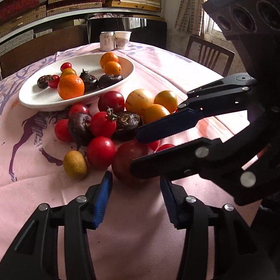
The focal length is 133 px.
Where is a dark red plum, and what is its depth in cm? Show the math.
Pixel: (124, 159)
Endpoints: (127, 185), (134, 139)
Span in the image = sqrt((134 - 127)^2 + (185 - 139)^2) = 47 px
Real span ≈ 4.2 cm
Distance = focal length * real span / span in the image = 133 * 4.2 / 47 = 11.9 cm
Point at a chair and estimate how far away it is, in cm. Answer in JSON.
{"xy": [208, 54], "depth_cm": 68.2}
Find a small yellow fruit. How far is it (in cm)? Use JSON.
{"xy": [75, 165], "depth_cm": 11.3}
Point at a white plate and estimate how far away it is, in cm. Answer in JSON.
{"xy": [36, 99], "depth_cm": 20.1}
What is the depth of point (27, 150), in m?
0.14
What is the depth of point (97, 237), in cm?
9.0
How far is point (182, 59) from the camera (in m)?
0.40
